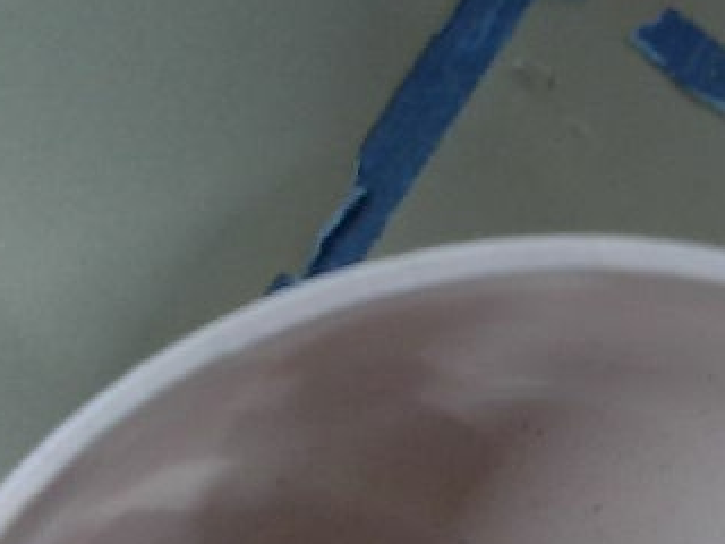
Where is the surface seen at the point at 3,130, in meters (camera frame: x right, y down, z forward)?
(-0.055, -0.022, 0.169)

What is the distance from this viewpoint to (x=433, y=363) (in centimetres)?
15.3

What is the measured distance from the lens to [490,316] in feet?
0.499

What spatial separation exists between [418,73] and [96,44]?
4.9 cm

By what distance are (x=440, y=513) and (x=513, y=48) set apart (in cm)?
7.3

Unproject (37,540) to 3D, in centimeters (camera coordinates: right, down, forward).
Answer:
(-5.1, 4.2, 16.5)

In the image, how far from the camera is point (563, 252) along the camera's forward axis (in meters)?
0.161

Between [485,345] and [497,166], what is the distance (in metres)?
0.030

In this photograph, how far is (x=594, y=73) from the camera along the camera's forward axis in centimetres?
16.4

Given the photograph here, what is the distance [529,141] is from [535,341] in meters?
0.033

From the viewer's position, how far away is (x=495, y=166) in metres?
0.166

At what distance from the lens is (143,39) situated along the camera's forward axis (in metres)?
0.167

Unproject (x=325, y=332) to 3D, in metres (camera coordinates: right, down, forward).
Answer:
(-0.005, 0.009, 0.153)

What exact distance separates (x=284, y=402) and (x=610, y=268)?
5.4cm

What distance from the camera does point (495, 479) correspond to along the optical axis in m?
0.157

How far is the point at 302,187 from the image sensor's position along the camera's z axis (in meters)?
0.167

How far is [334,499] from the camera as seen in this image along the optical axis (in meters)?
0.159
